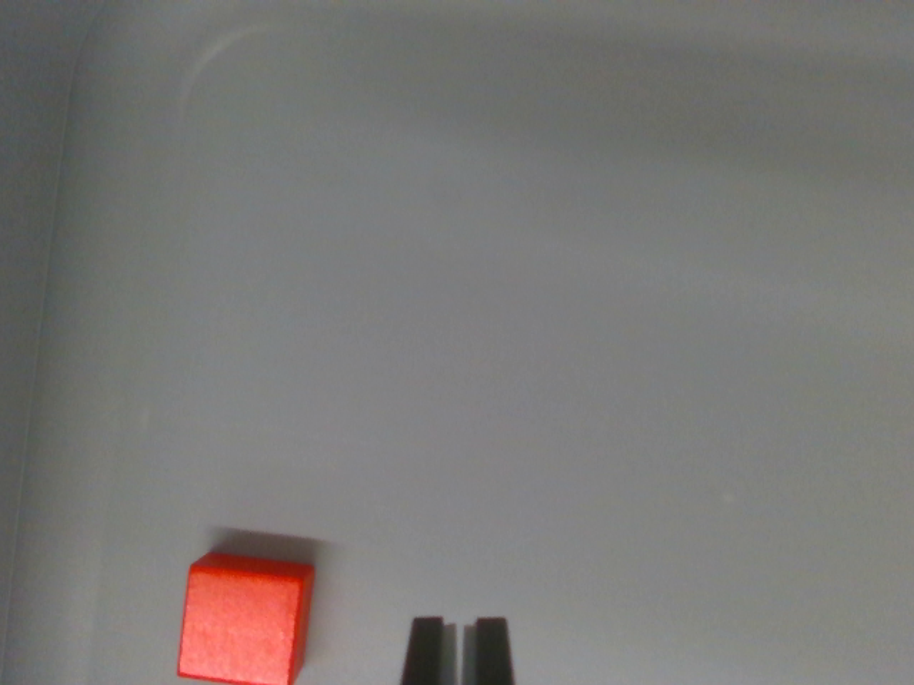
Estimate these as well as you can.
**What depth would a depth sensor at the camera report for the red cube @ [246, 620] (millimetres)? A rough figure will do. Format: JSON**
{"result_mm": 334}

